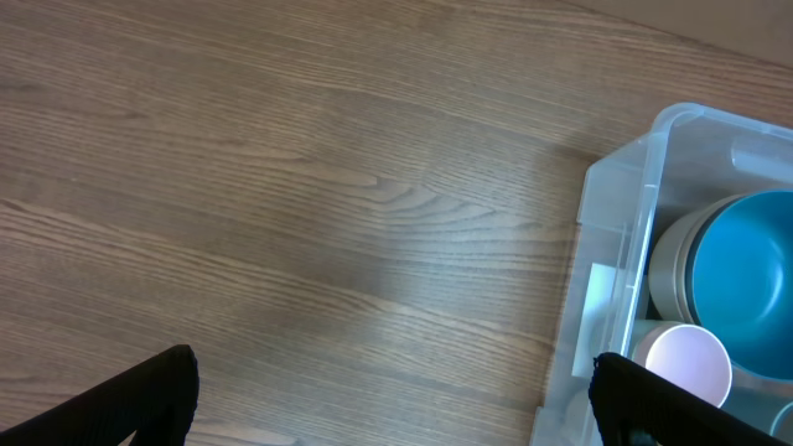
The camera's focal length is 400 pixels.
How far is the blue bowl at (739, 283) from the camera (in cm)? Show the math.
Actual size ≈ 16.0 cm
Edge pixels: (739, 200), (739, 366)
Size in pixels = 366 − 200 = 166 px
Depth = focal length × actual size / size in pixels = 400 × 16.0 / 166 = 38.6 cm
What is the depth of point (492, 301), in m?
0.436
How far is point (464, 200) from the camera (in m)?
0.440
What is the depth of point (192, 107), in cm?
42.7
